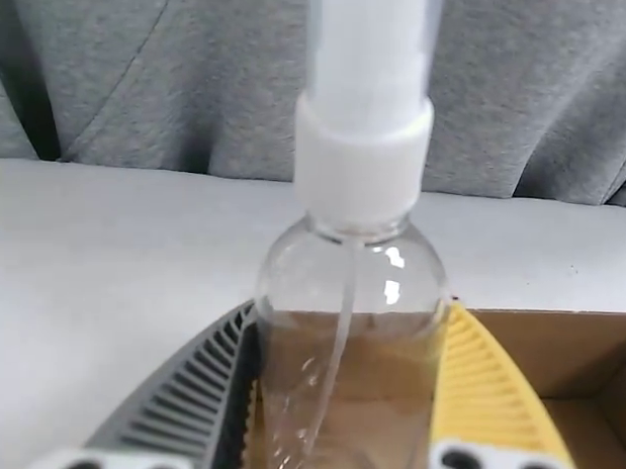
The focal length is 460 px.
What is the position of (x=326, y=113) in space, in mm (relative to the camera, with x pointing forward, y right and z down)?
(84, 2, -22)

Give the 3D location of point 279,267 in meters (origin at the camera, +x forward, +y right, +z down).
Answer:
(0.106, -0.008, 0.008)

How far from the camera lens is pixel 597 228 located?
1.196 feet

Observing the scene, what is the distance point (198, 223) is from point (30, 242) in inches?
3.99

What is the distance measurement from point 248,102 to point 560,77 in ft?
0.690

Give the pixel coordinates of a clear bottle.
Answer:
(342, 294)

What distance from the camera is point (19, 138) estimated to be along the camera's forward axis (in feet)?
1.114

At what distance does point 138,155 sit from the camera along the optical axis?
13.81 inches

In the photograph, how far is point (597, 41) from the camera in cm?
28.7

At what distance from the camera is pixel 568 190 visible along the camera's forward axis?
0.377 meters

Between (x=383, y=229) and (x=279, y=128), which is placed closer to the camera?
(x=383, y=229)

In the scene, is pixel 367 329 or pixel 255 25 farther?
pixel 255 25

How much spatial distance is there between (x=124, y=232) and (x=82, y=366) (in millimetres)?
98

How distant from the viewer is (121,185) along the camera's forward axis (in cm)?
33.1

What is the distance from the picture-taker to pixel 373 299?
97mm

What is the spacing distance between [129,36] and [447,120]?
0.716 feet

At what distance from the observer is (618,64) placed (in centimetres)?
29.8

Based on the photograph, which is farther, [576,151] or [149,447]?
[576,151]
